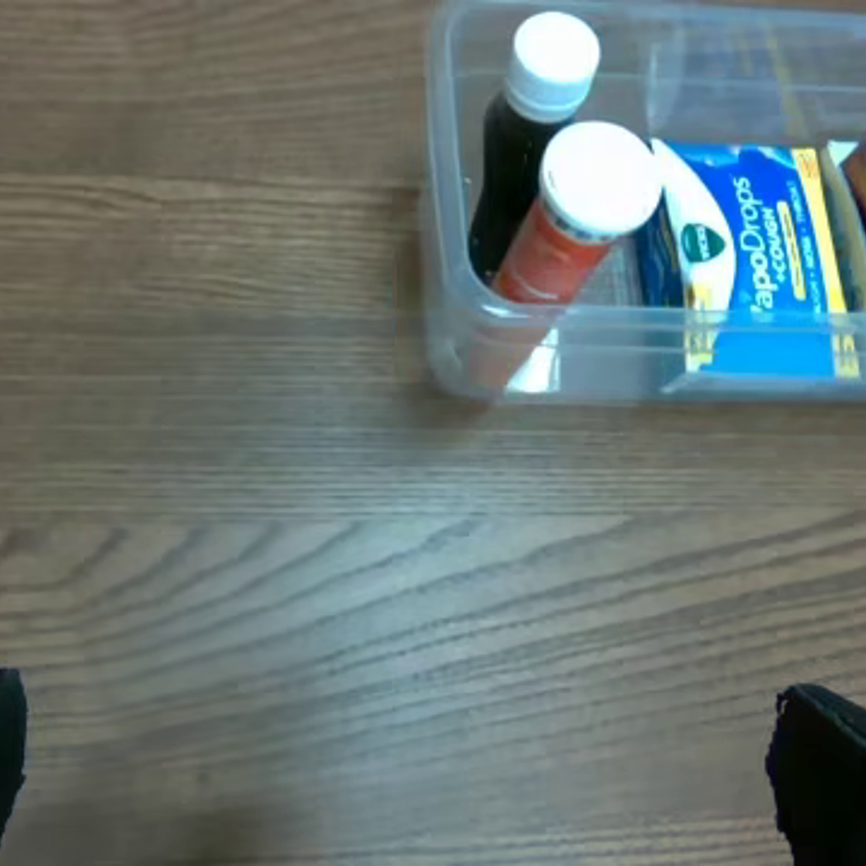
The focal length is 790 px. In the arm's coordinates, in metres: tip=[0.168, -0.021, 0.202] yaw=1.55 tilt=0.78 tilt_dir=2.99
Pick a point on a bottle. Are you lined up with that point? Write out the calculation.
Bottle: at (554, 58)
Going straight down, the gripper lands at: (317, 694)
Error right in the image ≈ 0.065 m
Error up in the image ≈ 0.197 m
Image right, in the arm's axes = (cos(yaw), sin(yaw)) = (cos(1.55), sin(1.55)) = (0.021, 1.000)
Image up, in the arm's axes = (-sin(yaw), cos(yaw)) = (-1.000, 0.021)
Move = error right × image right + error up × image up = 0.065 × (0.021, 1.000) + 0.197 × (-1.000, 0.021) = (-0.196, 0.069) m
Goal = tip + move = (0.168, -0.021) + (-0.196, 0.069) = (-0.028, 0.048) m
Length of the move = √((-0.196)² + 0.069²) = 0.208 m
Lined up (within 0.02 m)? 0.208 ≥ 0.02, so no
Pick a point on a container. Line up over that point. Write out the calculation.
Container: at (720, 73)
Going straight down, the gripper lands at: (317, 694)
Error right in the image ≈ 0.152 m
Error up in the image ≈ 0.240 m
Image right, in the arm's axes = (cos(yaw), sin(yaw)) = (cos(1.55), sin(1.55)) = (0.021, 1.000)
Image up, in the arm's axes = (-sin(yaw), cos(yaw)) = (-1.000, 0.021)
Move = error right × image right + error up × image up = 0.152 × (0.021, 1.000) + 0.240 × (-1.000, 0.021) = (-0.237, 0.157) m
Goal = tip + move = (0.168, -0.021) + (-0.237, 0.157) = (-0.069, 0.136) m
Length of the move = √((-0.237)² + 0.157²) = 0.284 m
Lined up already (within 0.02 m)? 0.284 ≥ 0.02, so no
